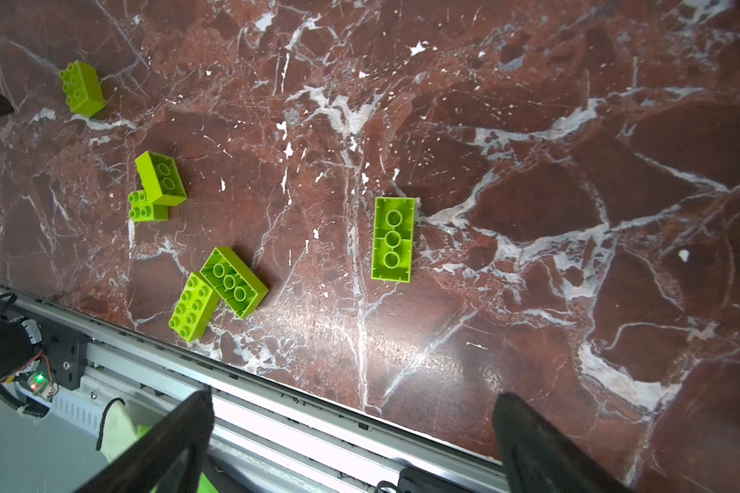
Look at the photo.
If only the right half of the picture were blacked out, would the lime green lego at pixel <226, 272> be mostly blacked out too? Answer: No.
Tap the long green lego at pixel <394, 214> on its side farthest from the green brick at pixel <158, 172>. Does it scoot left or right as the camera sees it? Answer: Left.
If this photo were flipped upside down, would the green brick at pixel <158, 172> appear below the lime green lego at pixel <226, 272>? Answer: Yes.
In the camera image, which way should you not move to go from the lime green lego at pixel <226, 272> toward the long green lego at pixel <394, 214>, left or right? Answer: Left.
